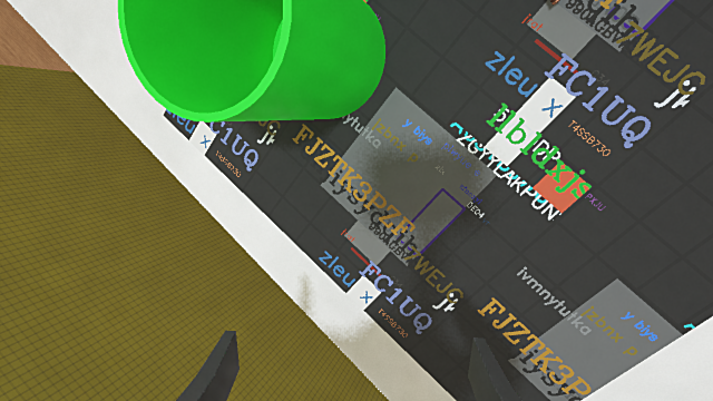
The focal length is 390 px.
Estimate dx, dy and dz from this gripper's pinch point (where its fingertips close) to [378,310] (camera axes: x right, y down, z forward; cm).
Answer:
(1.5, 1.1, 9.9)

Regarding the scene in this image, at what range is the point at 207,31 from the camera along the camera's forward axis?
0.182m

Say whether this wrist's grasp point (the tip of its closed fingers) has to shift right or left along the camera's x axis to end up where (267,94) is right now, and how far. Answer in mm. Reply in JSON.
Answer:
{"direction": "left", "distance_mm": 29}

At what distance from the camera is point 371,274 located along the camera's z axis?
9.69 inches

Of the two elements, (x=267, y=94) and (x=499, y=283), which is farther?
(x=499, y=283)

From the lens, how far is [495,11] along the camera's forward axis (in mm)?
194

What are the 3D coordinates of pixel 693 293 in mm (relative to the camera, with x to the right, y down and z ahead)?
(162, 45, 189)

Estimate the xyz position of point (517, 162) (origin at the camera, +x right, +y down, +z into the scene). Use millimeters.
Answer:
(84, -20, 204)

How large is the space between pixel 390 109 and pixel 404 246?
8.1 cm

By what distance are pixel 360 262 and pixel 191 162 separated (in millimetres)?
140

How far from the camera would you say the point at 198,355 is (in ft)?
1.658

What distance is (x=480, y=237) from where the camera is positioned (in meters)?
0.218

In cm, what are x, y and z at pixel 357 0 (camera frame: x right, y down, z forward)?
(0.0, -9.5, 18.5)

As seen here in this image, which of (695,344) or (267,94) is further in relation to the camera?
(695,344)

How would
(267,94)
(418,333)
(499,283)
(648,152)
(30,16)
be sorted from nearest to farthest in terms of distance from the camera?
1. (267,94)
2. (648,152)
3. (499,283)
4. (418,333)
5. (30,16)

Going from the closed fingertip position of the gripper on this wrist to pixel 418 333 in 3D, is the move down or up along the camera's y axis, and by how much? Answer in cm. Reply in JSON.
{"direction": "down", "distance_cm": 2.4}

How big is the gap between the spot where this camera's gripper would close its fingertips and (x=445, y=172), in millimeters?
112

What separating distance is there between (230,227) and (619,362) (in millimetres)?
248

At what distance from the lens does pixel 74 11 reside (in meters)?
0.287

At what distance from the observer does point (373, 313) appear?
9.89 inches

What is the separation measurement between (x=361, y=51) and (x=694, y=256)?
0.604ft

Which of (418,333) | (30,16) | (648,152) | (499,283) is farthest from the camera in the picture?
(30,16)

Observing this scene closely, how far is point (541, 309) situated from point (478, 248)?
4.6 cm

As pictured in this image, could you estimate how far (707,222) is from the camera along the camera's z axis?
18.1cm

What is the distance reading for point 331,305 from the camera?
26.1cm

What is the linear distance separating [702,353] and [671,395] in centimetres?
2.8
